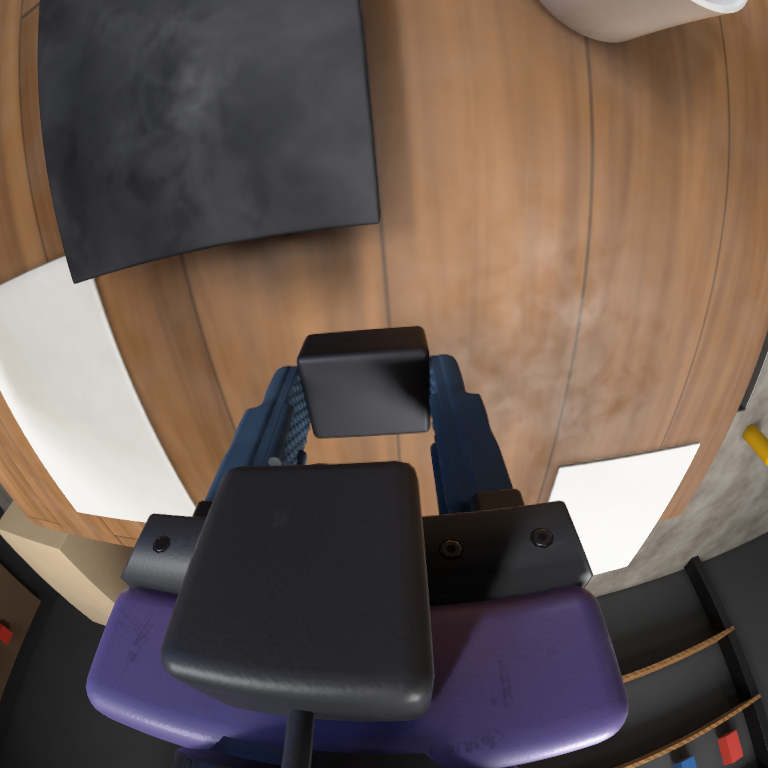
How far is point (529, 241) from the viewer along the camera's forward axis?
0.677 ft

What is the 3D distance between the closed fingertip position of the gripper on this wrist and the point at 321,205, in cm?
9.1

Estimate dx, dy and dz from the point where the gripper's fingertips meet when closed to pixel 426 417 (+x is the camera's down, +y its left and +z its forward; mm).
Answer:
(12, -25, -1)

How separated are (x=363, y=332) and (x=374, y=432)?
43 mm

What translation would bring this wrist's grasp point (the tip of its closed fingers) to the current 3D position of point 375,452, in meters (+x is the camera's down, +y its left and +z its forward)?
(0.052, 0.000, 0.137)

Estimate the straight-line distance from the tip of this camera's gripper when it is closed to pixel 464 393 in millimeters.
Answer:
49

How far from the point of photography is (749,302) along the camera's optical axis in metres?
0.215

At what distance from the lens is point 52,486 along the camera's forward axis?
1.136ft

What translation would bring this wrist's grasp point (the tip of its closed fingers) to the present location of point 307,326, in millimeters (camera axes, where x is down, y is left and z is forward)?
(-39, 42, 80)

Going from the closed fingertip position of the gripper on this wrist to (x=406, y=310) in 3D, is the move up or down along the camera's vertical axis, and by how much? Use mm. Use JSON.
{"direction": "up", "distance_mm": 48}

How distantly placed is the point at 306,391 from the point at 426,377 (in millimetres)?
48

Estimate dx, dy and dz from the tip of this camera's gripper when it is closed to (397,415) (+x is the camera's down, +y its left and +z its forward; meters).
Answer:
(0.011, -0.013, -0.002)

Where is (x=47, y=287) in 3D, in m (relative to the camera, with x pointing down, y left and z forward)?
(-0.077, 0.267, 0.208)

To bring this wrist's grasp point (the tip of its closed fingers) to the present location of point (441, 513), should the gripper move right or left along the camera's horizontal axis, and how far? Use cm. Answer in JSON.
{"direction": "right", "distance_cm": 2.5}

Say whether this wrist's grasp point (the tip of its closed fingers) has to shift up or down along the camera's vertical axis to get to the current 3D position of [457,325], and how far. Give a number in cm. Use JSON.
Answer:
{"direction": "up", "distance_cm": 3.9}

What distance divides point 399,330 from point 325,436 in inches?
2.20

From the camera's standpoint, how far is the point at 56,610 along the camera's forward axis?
2.063 m

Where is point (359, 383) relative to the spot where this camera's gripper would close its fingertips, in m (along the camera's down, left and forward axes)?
(-0.002, 0.003, -0.010)

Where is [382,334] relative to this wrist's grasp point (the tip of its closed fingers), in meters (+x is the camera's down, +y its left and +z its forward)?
(-0.022, -0.006, -0.005)

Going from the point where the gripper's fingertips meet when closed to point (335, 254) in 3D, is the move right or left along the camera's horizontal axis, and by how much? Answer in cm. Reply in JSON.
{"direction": "left", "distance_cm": 2.2}
